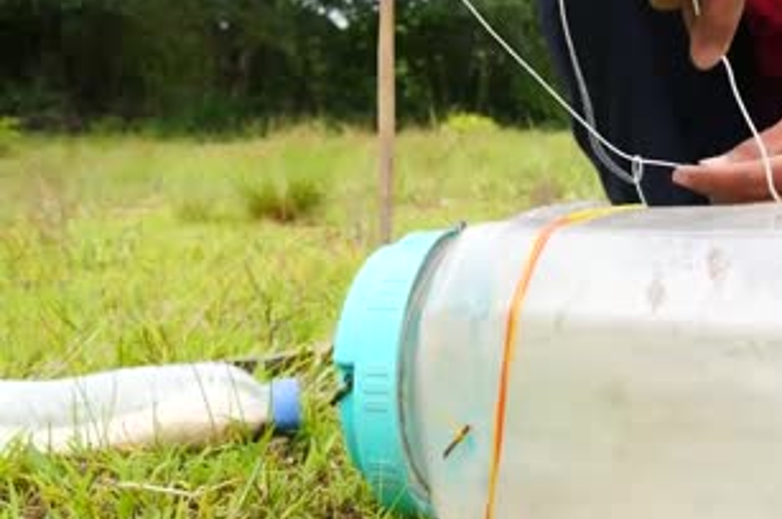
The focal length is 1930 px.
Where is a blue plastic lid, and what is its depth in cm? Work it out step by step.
Position in the image: (383, 370)
Opposite edges: (380, 502), (383, 248)
Size in the image = √((383 − 380)² + (502 − 248)²) = 254 px
Real size ≈ 11.5 cm
Distance = focal length × real size ÷ size in the image = 1930 × 11.5 ÷ 254 = 87.4 cm
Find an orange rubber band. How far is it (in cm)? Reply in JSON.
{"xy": [510, 349], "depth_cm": 84.1}
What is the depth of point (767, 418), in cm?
79.1
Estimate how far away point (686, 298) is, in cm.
81.2
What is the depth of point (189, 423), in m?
0.974
